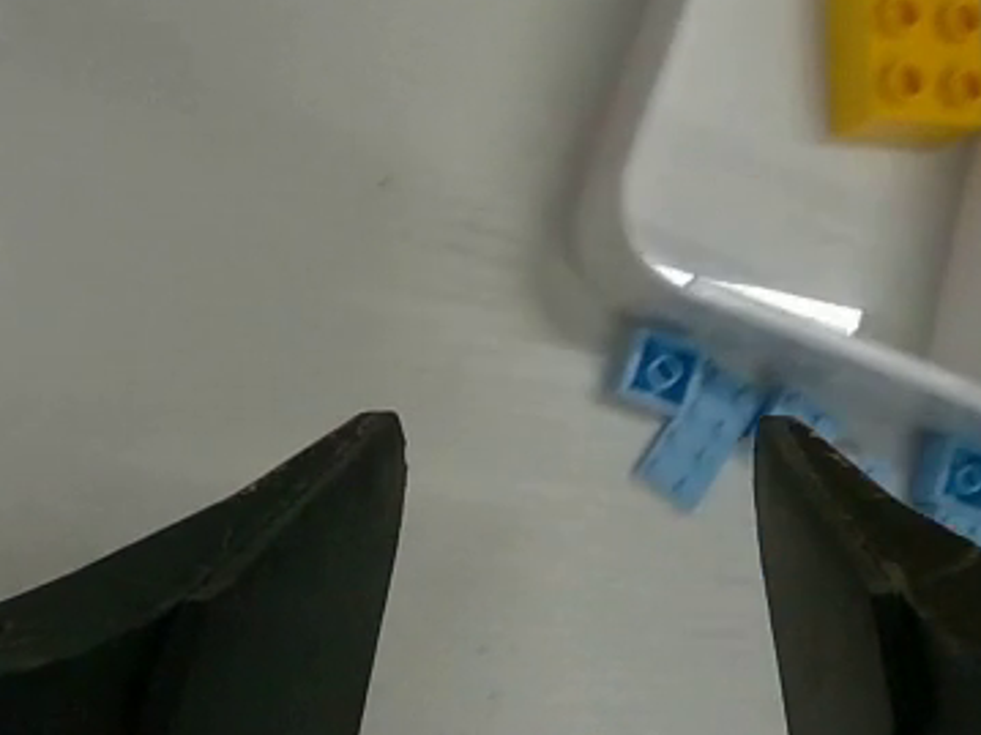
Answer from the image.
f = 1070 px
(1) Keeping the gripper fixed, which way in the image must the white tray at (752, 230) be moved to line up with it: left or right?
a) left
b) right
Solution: a) left
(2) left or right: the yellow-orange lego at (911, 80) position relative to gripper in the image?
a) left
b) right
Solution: b) right
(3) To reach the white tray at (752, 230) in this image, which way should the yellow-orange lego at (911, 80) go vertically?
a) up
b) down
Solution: b) down
